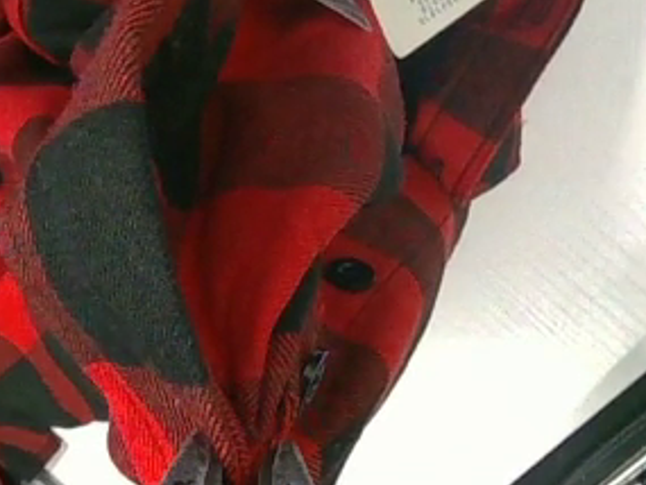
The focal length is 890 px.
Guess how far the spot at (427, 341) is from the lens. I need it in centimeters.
approximately 41.6 cm
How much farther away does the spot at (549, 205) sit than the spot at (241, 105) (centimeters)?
approximately 21.5 cm
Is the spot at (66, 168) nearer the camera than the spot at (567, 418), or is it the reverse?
the spot at (66, 168)
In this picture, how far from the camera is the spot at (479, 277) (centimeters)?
approximately 40.6 cm
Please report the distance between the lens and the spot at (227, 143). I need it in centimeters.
approximately 16.9 cm
